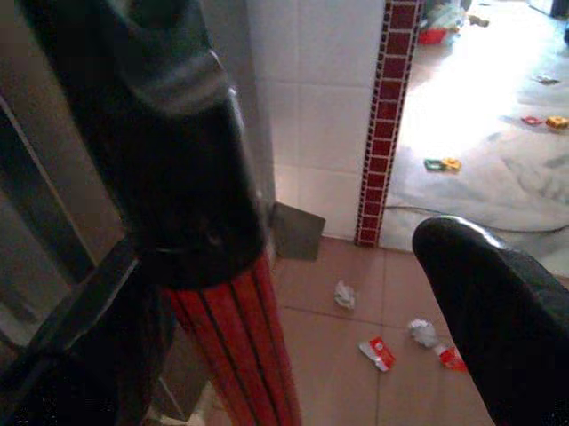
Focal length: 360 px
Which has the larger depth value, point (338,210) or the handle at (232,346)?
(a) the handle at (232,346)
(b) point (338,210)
(b) point (338,210)
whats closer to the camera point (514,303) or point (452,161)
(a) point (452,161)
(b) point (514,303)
(b) point (514,303)
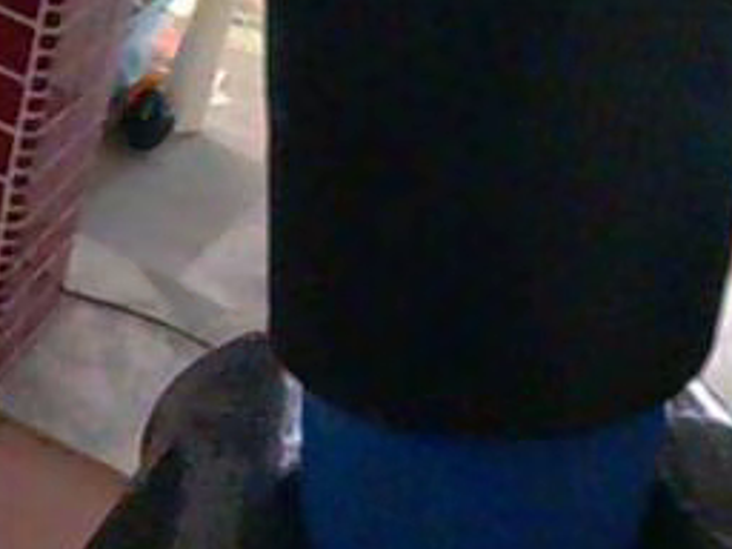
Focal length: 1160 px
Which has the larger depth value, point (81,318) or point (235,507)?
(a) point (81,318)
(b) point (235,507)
(a) point (81,318)
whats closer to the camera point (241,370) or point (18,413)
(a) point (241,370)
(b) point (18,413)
(a) point (241,370)
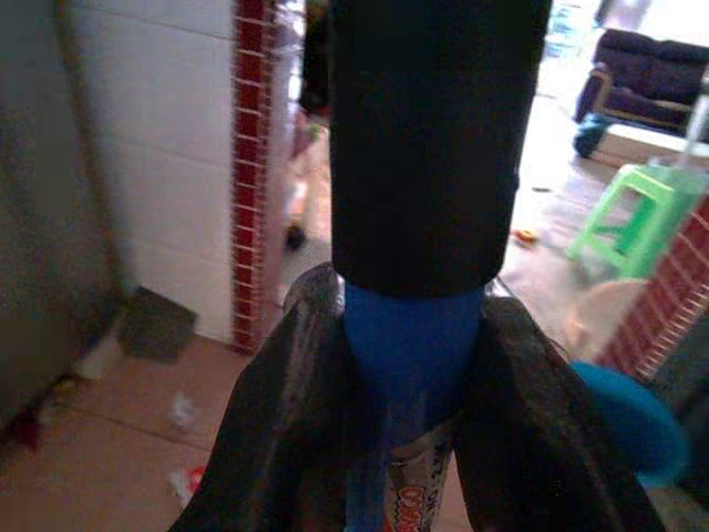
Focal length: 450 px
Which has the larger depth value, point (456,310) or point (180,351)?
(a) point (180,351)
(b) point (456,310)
(a) point (180,351)
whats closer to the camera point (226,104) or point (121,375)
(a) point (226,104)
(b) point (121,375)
(a) point (226,104)
